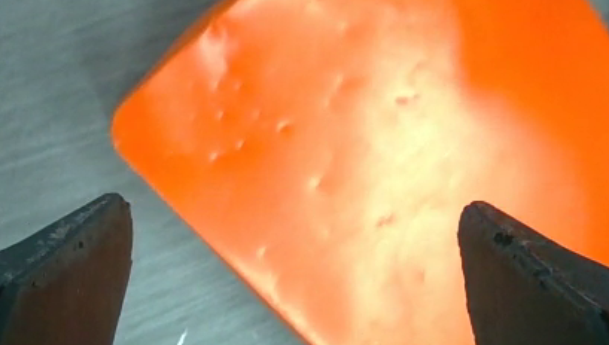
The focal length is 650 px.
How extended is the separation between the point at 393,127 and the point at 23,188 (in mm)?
173

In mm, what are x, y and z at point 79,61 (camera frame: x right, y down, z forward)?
(-106, -52, 300)

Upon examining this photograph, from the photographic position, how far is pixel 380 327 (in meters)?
0.286

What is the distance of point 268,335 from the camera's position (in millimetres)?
346

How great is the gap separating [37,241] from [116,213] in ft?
0.089

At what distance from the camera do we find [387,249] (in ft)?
0.926

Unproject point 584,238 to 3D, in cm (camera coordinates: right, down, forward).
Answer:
(13.6, 3.2, 31.4)

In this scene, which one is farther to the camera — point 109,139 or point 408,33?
point 109,139

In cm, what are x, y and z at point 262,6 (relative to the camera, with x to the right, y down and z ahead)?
(-1.7, -6.6, 25.3)

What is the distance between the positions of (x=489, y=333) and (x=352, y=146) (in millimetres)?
152

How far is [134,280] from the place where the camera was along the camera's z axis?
12.64 inches

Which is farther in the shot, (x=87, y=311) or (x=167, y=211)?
(x=167, y=211)

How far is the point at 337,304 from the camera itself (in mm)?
279

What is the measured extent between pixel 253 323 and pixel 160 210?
3.09 inches

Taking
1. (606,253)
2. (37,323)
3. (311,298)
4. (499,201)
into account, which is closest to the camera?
(37,323)

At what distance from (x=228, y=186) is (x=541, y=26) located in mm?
160

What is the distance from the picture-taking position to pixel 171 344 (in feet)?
1.086

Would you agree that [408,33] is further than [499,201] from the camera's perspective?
No

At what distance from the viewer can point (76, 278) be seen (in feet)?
0.379

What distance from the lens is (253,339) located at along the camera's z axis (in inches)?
13.53

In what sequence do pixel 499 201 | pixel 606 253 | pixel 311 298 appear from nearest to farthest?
pixel 311 298
pixel 499 201
pixel 606 253

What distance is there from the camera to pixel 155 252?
32.3 centimetres

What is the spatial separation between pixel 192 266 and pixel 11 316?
240 mm
